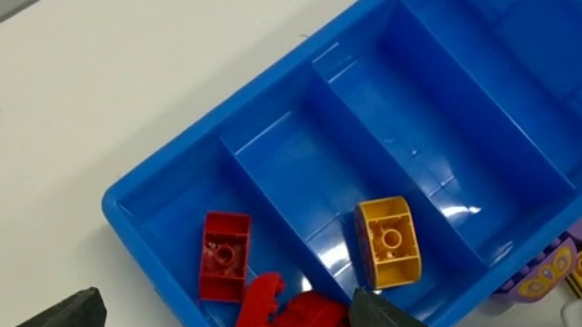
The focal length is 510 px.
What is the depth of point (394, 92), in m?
0.40
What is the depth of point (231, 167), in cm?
36.4
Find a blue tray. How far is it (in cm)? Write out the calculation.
Location: (481, 89)
Edge pixels: (299, 46), (499, 284)
Size in pixels = sqrt((499 - 299)**2 + (284 - 46)**2) = 311 px
Actual size ~ 19.4 cm
Depth = focal length * actual size / size in pixels = 510 * 19.4 / 311 = 31.8 cm
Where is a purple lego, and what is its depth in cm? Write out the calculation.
Location: (531, 283)
Edge pixels: (512, 300), (575, 246)
Size in pixels = sqrt((575 - 512)**2 + (300 - 246)**2) = 83 px
Actual size ~ 5.9 cm
Depth = focal length * actual size / size in pixels = 510 * 5.9 / 83 = 36.3 cm
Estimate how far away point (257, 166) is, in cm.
39.4
